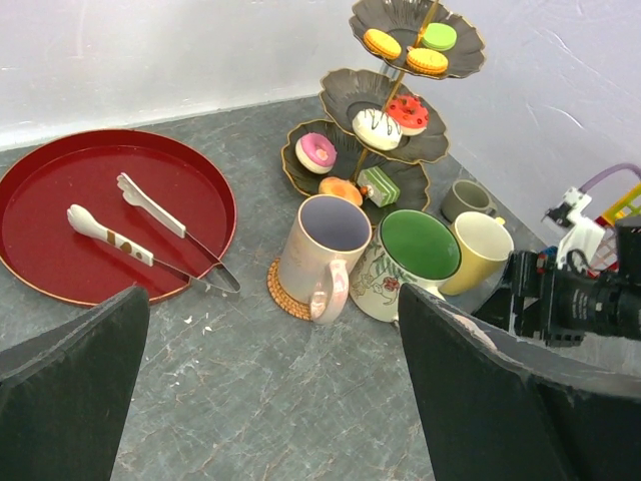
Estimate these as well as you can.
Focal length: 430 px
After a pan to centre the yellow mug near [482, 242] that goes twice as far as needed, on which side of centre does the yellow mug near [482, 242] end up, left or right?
left
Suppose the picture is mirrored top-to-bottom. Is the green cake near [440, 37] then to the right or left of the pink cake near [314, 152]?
right
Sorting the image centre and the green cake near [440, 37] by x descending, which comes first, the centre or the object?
the object
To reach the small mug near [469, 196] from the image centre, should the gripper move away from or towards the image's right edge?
towards
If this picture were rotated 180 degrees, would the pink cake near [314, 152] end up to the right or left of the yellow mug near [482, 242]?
right
